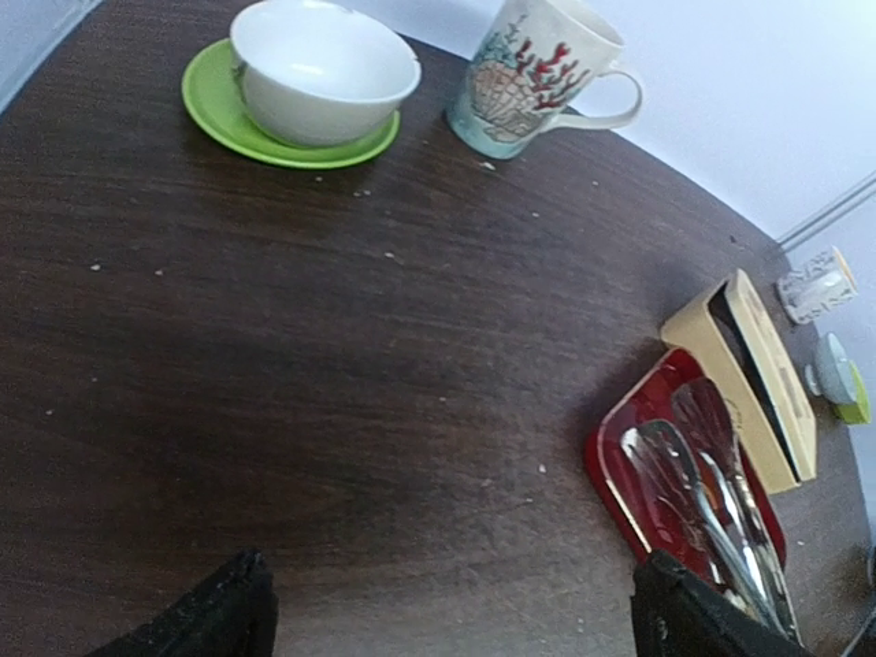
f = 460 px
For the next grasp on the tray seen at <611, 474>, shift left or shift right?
right
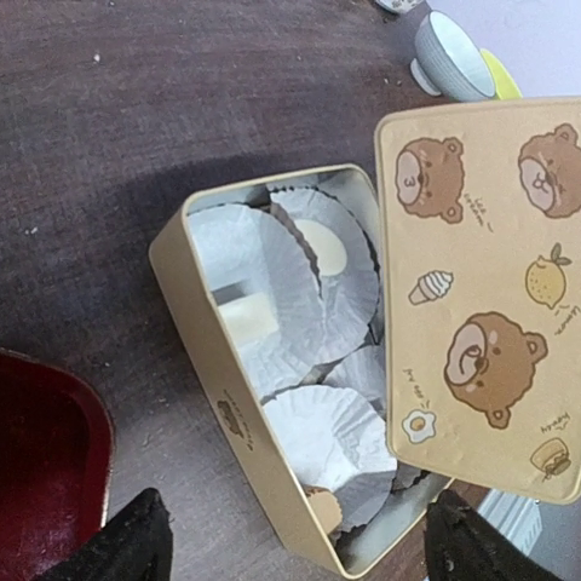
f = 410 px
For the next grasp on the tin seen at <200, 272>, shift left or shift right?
left
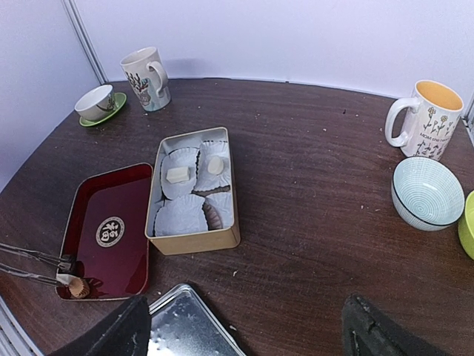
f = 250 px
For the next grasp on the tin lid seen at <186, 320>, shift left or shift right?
left
